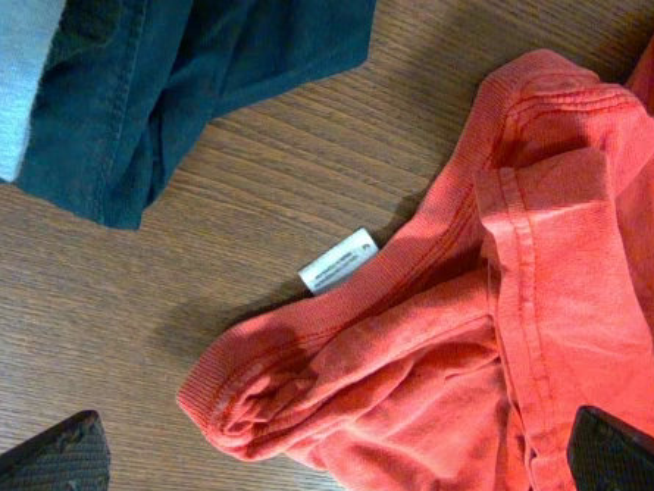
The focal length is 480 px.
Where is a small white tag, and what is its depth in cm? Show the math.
Position in the image: (327, 272)
Endpoints: (307, 285), (373, 240)
Span in pixels = sqrt((373 - 307)**2 + (285 - 240)**2) = 80 px
Physical span ~ 3.3 cm
Distance from the camera = focal length * physical span / span in pixels = 480 * 3.3 / 80 = 19.8 cm
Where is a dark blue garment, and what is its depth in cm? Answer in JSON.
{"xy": [196, 58], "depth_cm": 14.4}
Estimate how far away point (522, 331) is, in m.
0.190
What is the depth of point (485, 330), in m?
0.201
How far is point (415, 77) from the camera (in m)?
0.185
